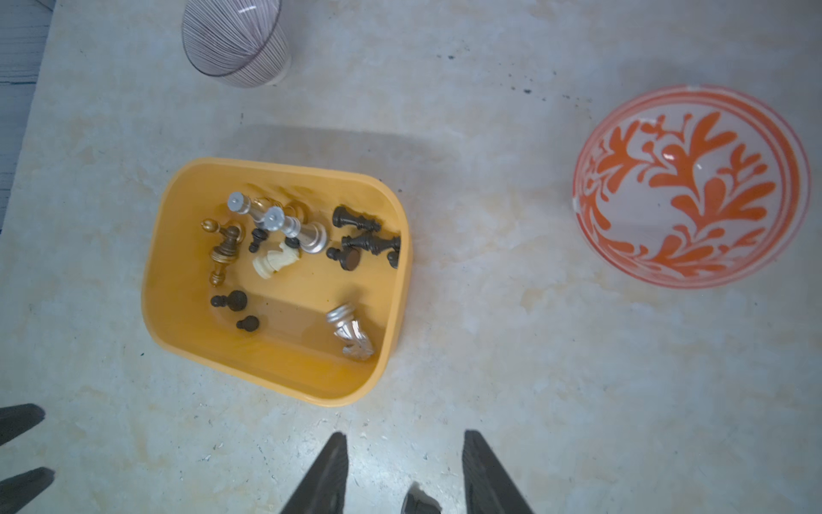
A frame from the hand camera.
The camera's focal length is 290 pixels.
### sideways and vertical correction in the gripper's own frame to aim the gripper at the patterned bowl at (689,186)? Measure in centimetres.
19.8 right, then 4.6 up

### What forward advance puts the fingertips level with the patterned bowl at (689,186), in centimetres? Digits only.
14.5

